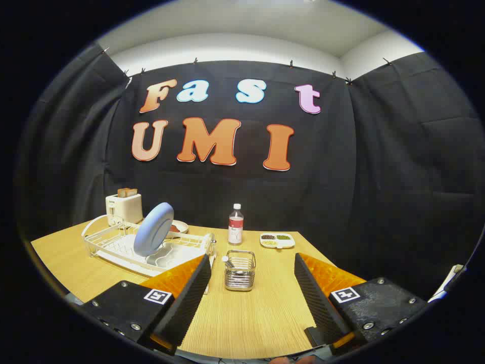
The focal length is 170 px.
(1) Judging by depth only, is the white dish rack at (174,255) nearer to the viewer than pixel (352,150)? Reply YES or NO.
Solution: YES
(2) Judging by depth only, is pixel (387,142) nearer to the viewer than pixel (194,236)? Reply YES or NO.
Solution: NO
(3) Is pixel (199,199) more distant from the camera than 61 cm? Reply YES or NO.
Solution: YES
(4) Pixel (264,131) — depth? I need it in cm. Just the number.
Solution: 89.3
